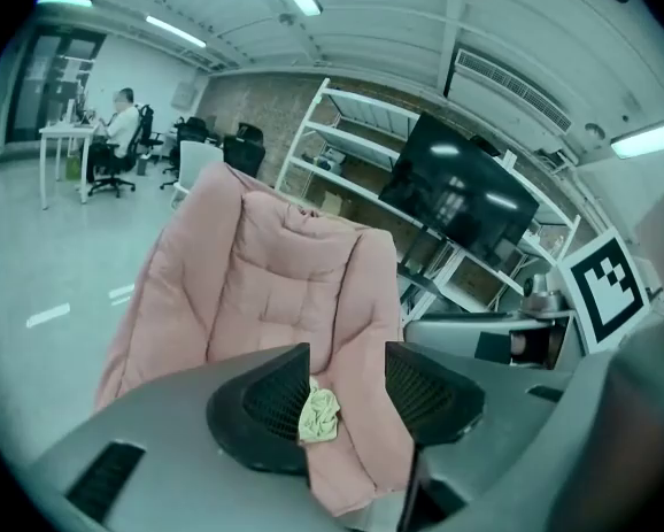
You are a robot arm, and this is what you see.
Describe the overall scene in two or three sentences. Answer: A wide-angle view shows an office-like room with a padded chair in front of the gripper and a crumpled cloth lying on its seat. Behind it are metal shelves, a large screen and a black-and-white square marker. A person sits at a desk in the background on the left.
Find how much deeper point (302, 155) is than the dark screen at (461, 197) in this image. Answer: Approximately 65.2 cm.
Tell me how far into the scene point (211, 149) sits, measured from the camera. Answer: Approximately 119.9 cm.
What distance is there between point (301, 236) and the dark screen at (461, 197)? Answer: Approximately 119.5 cm.
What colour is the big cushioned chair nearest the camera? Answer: Pink
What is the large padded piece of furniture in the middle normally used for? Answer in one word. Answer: Sitting
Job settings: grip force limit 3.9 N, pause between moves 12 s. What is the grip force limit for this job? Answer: 3.9 N
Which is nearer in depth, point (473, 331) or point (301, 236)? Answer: Point (473, 331).
